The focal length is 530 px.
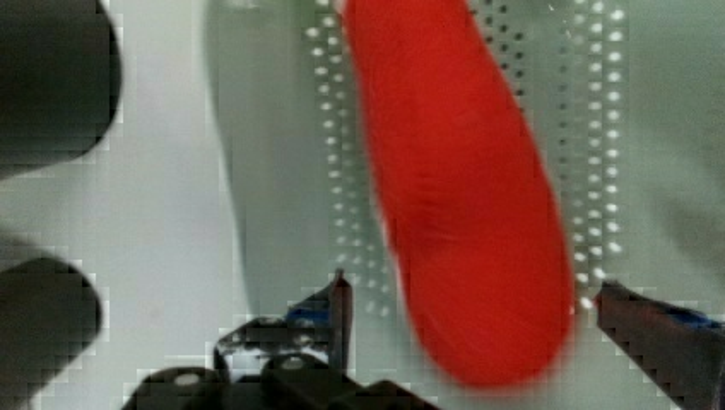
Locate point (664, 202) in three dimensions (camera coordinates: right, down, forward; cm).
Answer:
(12.5, 0.1, 22.5)

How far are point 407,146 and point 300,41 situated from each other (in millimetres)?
69

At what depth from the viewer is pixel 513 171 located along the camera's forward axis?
20.2cm

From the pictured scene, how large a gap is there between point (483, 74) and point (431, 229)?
0.062 metres

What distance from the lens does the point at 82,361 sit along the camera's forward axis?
0.237m

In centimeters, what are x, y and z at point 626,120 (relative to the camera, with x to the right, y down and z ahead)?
(10.7, -3.3, 22.0)

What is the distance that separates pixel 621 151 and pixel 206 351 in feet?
0.661

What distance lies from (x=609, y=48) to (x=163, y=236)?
20.6cm

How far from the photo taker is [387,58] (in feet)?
0.648

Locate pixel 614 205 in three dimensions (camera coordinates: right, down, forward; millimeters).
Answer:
(104, 3, 225)

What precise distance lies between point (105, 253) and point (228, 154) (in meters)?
0.070

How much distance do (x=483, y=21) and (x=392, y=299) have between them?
0.125 m

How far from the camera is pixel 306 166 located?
231mm

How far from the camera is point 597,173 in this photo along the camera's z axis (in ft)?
0.732

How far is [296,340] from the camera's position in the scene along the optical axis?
11.5 centimetres

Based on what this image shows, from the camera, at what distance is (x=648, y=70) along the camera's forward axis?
8.56 inches

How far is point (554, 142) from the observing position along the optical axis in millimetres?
222

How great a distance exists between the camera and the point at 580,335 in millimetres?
234
